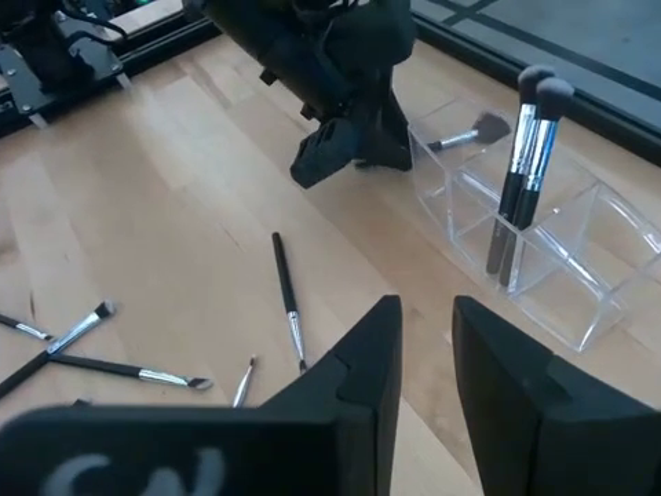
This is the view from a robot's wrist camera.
Q1. My fingers vs the organizer @ (554, 248): how far apart, left to right (cm)?
A1. right: 11.4 cm

Q2. Suppose you drive the end effector forward by 40 cm. Would you still come up short of the organizer @ (554, 248)?
A2. no

